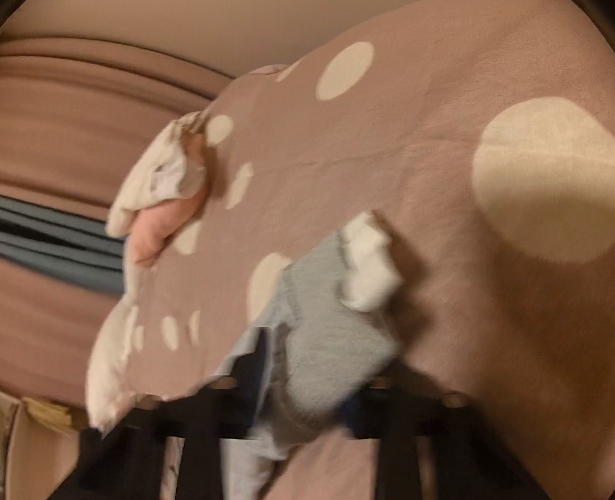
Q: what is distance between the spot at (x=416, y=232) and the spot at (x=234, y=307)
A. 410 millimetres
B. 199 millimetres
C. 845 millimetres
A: B.
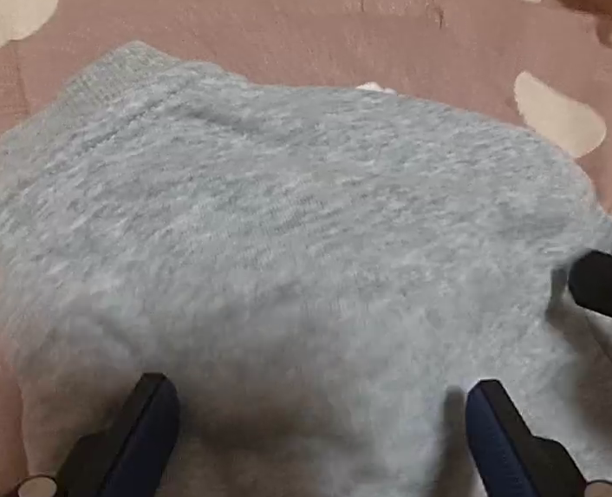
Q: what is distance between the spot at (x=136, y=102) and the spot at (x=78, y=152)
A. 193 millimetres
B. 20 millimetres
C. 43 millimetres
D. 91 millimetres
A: B.
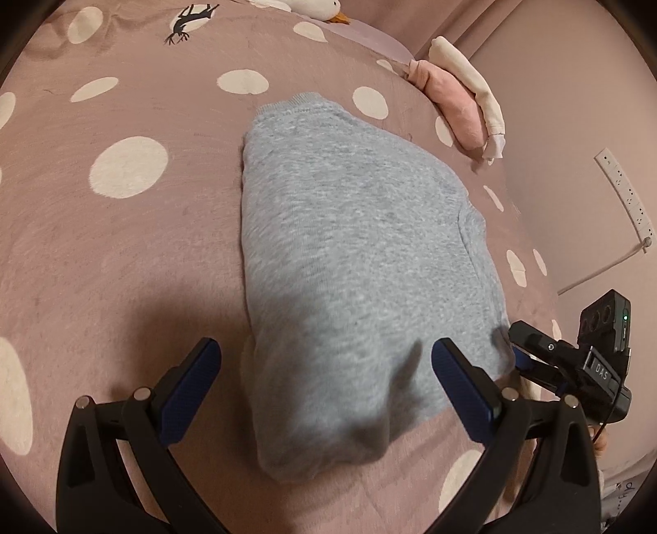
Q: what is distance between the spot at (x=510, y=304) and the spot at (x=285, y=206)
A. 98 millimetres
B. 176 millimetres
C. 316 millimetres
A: C.
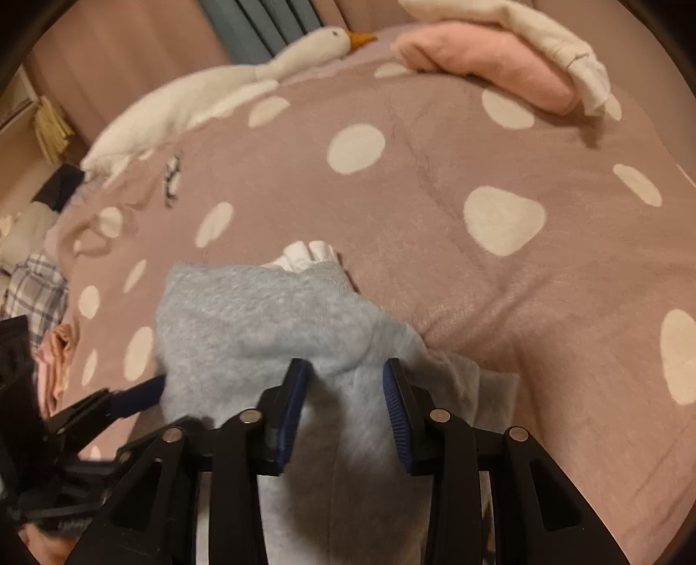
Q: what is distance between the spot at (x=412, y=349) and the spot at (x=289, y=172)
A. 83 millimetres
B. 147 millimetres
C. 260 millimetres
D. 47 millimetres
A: C.
